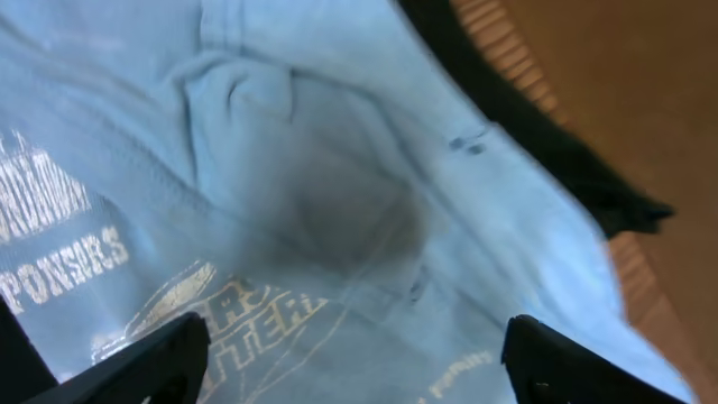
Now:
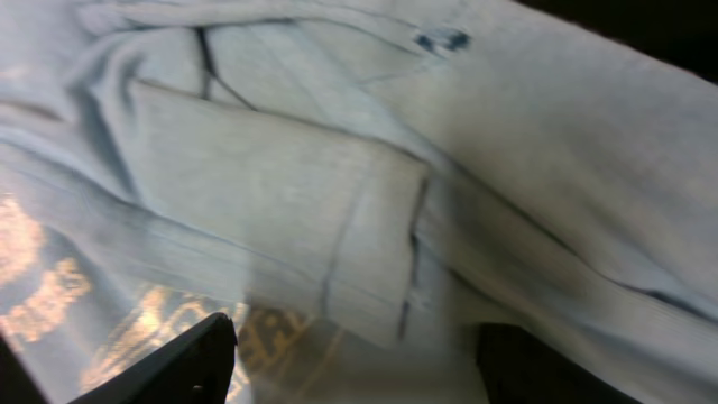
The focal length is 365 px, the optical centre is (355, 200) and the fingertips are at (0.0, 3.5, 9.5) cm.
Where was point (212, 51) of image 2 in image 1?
[297, 91]
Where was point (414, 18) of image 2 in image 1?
[457, 127]
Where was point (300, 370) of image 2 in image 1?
[307, 343]
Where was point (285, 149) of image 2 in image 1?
[352, 182]
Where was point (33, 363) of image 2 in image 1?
[32, 325]
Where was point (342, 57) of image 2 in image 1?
[403, 134]
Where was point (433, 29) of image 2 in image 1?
[466, 137]
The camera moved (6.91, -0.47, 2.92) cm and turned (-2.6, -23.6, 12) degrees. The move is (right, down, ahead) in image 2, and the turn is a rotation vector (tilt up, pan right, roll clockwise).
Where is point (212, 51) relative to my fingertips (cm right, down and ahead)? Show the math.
Match in image 1: (297, 91)
Lens distortion: small
Corrected for the turn = (297, 91) rotated by (2.6, 23.6, -12) degrees = (425, 71)
Shift in x = 425 - 212 = 213 px
Pixels from centre = 425 - 355 = 70 px
Depth = (focal length * move right - pixels from centre * move ahead) / shift = (365 * 6.91 - 70 * 2.92) / 213 = (2522.15 - 204.4) / 213 = 2317.75 / 213 = 10.9 cm
Right of the camera = (x - centre x) * depth / focal length = (212 - 355) * 10.9 / 365 = -4.3 cm
Down from the camera = (y - centre y) * depth / focal length = (51 - 200) * 10.9 / 365 = -4.4 cm
Offset = (right, down, depth) - fingertips = (-4.3, -4.4, 10.9) - (0.0, 3.5, 9.5) = (-4.3, -7.9, 1.4) cm
Between the fingers? no
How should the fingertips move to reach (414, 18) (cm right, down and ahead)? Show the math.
Match in image 1: (457, 127)
Lens distortion: small
Corrected for the turn = (457, 127) rotated by (2.6, 23.6, -12) degrees = (628, 48)
Shift in x = 628 - 414 = 214 px
Pixels from centre = 628 - 355 = 273 px
Depth = (focal length * move right - pixels from centre * move ahead) / shift = (365 * 6.91 - 273 * 2.92) / 214 = (2522.15 - 797.16) / 214 = 1724.99 / 214 = 8.1 cm
Right of the camera = (x - centre x) * depth / focal length = (414 - 355) * 8.1 / 365 = 1.3 cm
Down from the camera = (y - centre y) * depth / focal length = (18 - 200) * 8.1 / 365 = -4.0 cm
Offset = (right, down, depth) - fingertips = (1.3, -4.0, 8.1) - (0.0, 3.5, 9.5) = (1.3, -7.5, -1.4) cm
Between the fingers? no
